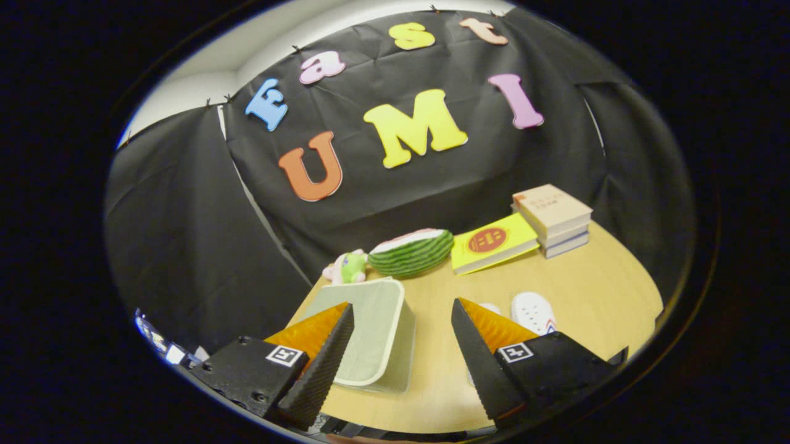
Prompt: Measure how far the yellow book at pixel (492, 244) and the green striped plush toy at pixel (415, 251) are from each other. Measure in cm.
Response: About 23.9 cm.

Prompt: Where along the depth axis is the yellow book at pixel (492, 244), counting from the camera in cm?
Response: About 56.4 cm.

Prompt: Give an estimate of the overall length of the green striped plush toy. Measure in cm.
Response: About 28.5 cm.

